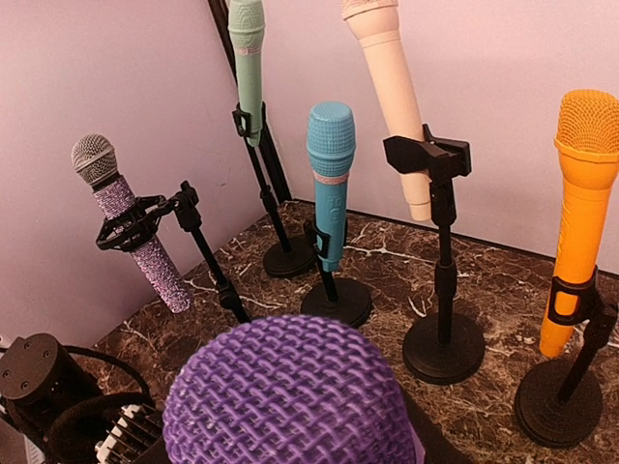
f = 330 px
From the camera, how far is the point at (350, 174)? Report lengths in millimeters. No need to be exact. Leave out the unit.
713
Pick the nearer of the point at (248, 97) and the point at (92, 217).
point at (248, 97)
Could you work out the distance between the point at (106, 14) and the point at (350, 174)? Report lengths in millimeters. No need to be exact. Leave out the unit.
640
